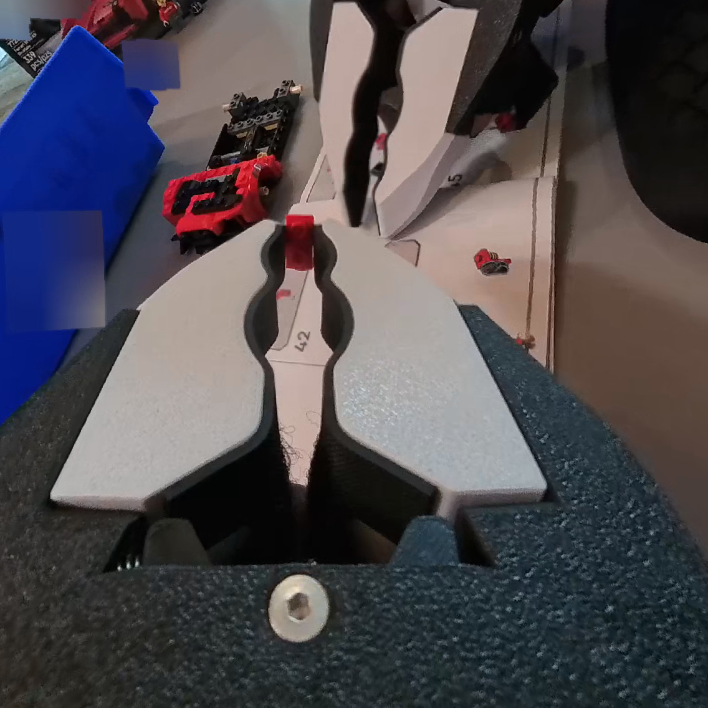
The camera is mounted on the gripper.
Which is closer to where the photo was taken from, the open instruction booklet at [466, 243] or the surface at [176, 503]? Going with the surface at [176, 503].
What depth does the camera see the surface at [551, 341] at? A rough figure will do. I'd say 179 millimeters.
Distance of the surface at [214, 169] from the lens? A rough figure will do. That's 293 millimeters.
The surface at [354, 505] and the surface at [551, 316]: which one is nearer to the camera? Closer: the surface at [354, 505]
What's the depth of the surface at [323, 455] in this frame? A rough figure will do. 194 millimeters, roughly.
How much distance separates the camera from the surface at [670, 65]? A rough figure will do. Around 185 millimeters.
